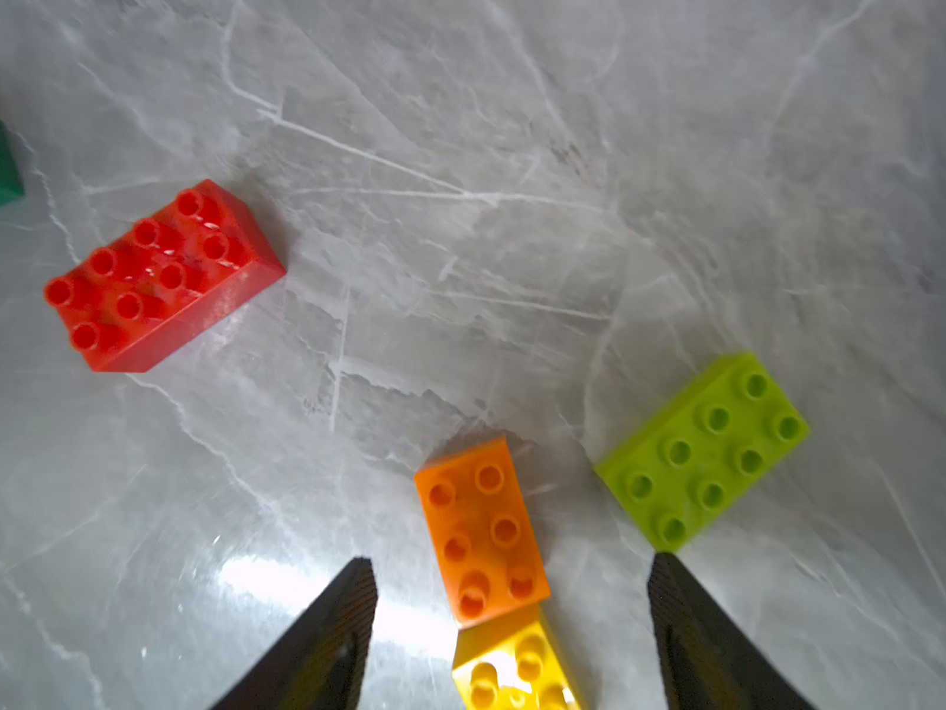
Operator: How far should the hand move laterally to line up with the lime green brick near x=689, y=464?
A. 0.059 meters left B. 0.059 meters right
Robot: B
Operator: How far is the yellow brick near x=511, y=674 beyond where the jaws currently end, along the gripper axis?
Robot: 0.009 meters.
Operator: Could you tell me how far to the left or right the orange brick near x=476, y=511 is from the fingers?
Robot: 0.009 meters left.
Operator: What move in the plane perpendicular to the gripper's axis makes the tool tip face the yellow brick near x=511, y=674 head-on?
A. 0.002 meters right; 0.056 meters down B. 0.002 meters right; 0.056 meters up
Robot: A
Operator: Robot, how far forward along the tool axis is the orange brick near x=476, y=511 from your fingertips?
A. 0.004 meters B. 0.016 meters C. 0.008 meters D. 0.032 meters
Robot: D
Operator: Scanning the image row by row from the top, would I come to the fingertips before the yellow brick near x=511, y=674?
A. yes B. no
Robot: A
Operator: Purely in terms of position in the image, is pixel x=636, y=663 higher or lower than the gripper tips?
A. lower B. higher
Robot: A
